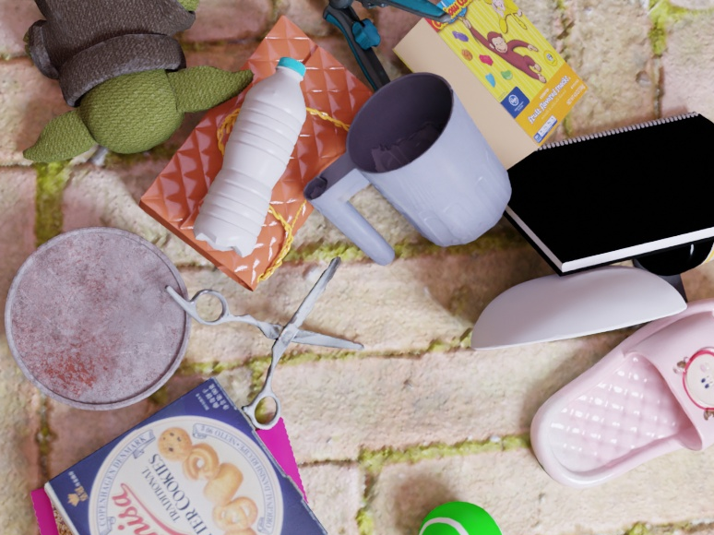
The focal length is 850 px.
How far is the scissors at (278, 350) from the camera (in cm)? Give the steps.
Opposite edges: (169, 285), (261, 430)
Real size across the line of sight ≈ 12.7 cm
Size in the image = √((261 − 169)² + (430 − 285)²) = 172 px
Distance = focal length × real size / size in the image = 850 × 12.7 / 172 = 62.8 cm
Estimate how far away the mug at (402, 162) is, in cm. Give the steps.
Opposite edges: (450, 84), (328, 221)
Real size across the line of sight ≈ 13.4 cm
Size in the image = √((450 − 328)² + (221 − 84)²) = 183 px
Distance = focal length × real size / size in the image = 850 × 13.4 / 183 = 62.2 cm
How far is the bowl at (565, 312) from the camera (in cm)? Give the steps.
Opposite edges: (471, 332), (684, 298)
Real size across the line of sight ≈ 15.7 cm
Size in the image = √((684 − 471)² + (332 − 298)²) = 216 px
Distance = focal length × real size / size in the image = 850 × 15.7 / 216 = 61.8 cm
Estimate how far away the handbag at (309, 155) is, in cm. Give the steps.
Opposite edges: (344, 65), (198, 253)
Real size across the line of sight ≈ 17.7 cm
Size in the image = √((344 − 198)² + (253 − 65)²) = 238 px
Distance = focal length × real size / size in the image = 850 × 17.7 / 238 = 63.2 cm
